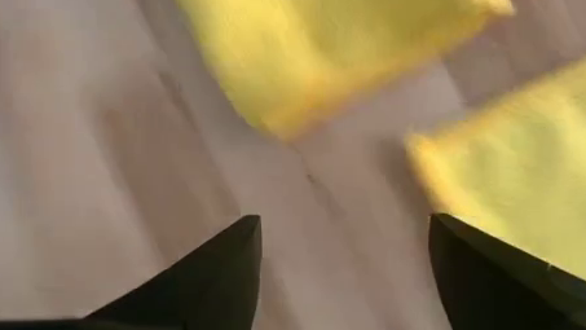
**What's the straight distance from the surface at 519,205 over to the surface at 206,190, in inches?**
4.5in

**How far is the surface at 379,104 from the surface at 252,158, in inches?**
2.0in

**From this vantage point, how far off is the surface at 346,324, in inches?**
6.1in

